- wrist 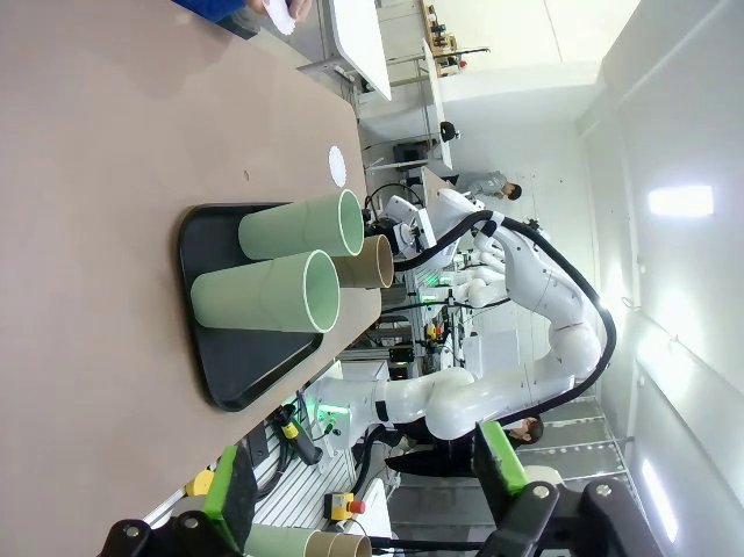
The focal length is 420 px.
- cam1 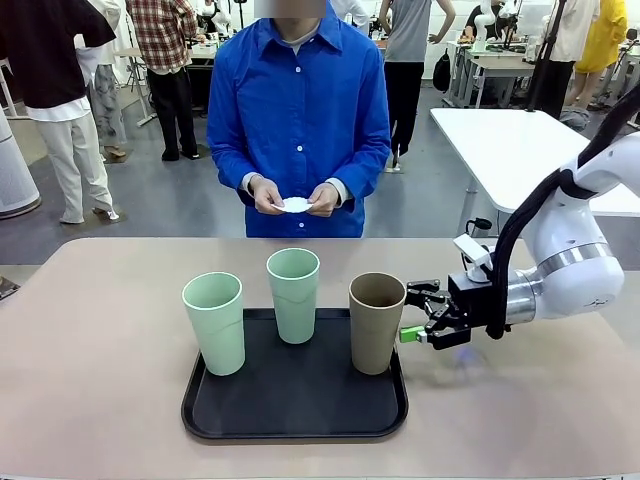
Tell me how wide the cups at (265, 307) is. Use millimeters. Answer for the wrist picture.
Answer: 75 mm
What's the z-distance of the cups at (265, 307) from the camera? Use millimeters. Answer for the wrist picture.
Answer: 424 mm
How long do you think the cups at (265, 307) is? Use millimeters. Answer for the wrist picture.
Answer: 173 mm
